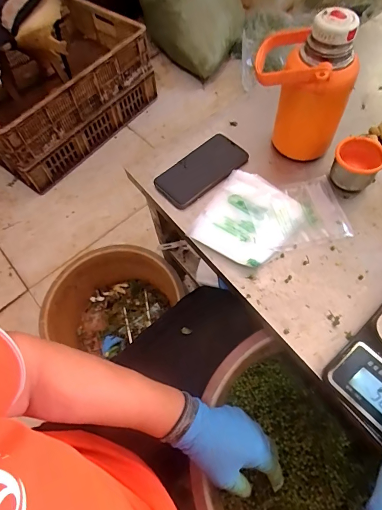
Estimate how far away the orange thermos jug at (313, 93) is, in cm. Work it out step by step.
Edges: (317, 13), (316, 159)
Actual size parallel to the image plane ~ 21.5 cm
Size in the image = sqrt((317 - 316)**2 + (159 - 13)**2) = 146 px
Focal length ~ 350 px
Distance from the camera = focal length * actual size / size in the image = 350 * 21.5 / 146 = 51.5 cm
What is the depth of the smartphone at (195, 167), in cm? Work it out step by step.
Edges: (164, 197), (236, 144)
Actual size parallel to the image plane ~ 14.7 cm
Size in the image = sqrt((236 - 164)**2 + (197 - 144)**2) = 89 px
Distance from the camera = focal length * actual size / size in the image = 350 * 14.7 / 89 = 57.8 cm
